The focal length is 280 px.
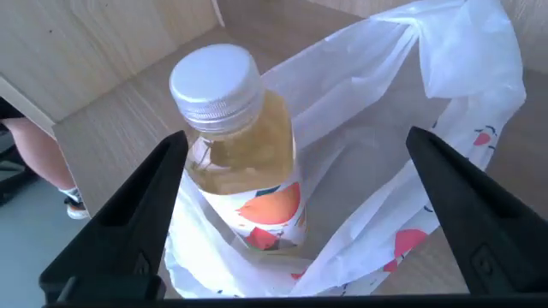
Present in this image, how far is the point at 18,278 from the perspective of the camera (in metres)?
1.069

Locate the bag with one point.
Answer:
[402, 136]

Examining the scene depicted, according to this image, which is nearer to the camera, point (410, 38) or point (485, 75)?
point (485, 75)

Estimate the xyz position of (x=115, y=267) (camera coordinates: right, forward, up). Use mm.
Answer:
(-36, 63, -26)

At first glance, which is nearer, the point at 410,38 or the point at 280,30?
the point at 410,38

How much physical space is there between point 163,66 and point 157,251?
455 mm

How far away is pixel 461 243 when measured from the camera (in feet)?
0.274

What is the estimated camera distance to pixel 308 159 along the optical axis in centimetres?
29.0

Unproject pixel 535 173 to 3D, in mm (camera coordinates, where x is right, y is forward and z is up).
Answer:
(237, 252, -19)

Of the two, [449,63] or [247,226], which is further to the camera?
[449,63]

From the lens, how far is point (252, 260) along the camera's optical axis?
19.3 centimetres

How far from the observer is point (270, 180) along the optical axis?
0.146 m

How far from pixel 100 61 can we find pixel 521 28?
1.822 feet

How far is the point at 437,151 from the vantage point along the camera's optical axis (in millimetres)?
97

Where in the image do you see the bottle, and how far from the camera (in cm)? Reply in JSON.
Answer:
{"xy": [236, 162], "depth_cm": 13.6}

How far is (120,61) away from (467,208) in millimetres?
504

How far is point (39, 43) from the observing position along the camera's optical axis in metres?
0.374

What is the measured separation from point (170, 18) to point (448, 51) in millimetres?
409

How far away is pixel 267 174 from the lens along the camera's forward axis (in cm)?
14.4
